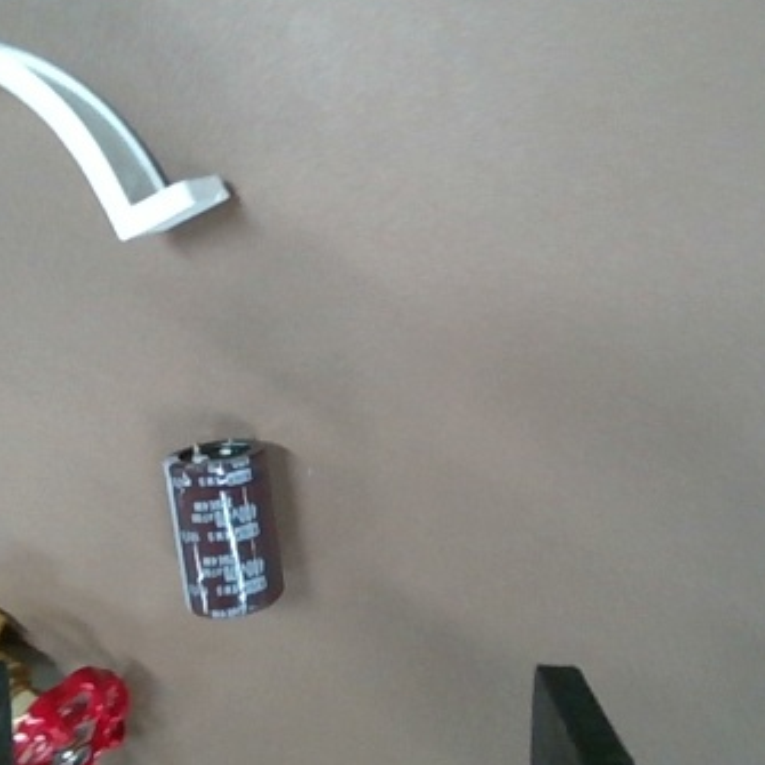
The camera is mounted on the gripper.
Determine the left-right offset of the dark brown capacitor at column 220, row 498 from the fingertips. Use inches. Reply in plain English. The horizontal offset in the image from the tool tip to the dark brown capacitor at column 220, row 498 is 0.8 inches left.
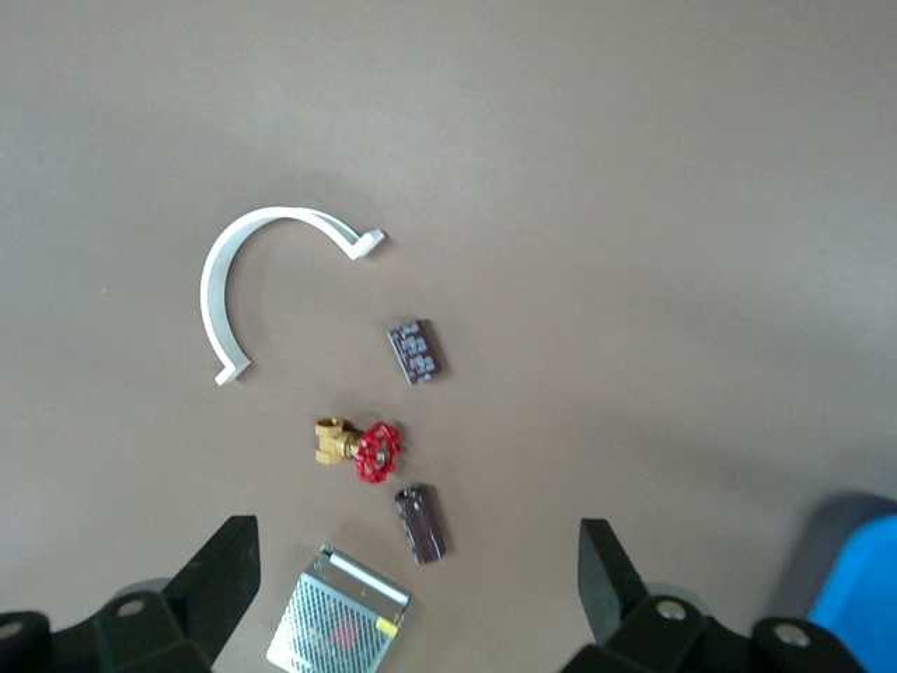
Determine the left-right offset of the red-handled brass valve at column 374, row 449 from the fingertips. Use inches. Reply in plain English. The horizontal offset in the image from the tool tip to the red-handled brass valve at column 374, row 449 is 2.1 inches left.
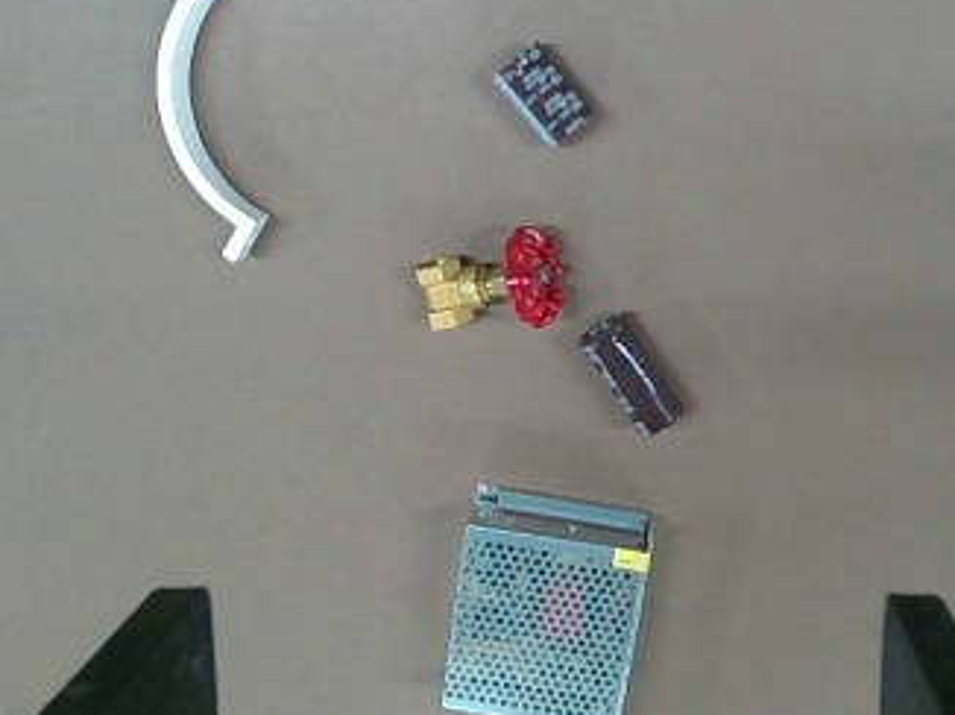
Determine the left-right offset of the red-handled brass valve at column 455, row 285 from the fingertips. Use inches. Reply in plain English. The horizontal offset in the image from the tool tip to the red-handled brass valve at column 455, row 285 is 2.9 inches left.
